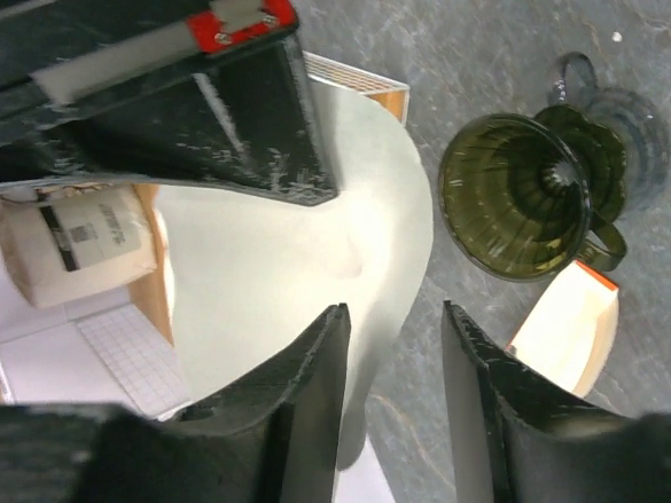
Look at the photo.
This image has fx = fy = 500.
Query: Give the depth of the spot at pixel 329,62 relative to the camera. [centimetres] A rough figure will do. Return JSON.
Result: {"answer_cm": 61}
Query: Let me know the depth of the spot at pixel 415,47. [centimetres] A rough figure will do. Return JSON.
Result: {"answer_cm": 51}
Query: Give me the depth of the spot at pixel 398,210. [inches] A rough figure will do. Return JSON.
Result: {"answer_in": 7}
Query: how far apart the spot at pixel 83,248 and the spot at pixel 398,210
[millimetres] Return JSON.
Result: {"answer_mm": 393}
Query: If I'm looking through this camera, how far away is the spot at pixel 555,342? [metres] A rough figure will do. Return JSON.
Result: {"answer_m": 0.42}
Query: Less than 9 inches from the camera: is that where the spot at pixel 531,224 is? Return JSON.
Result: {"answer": false}
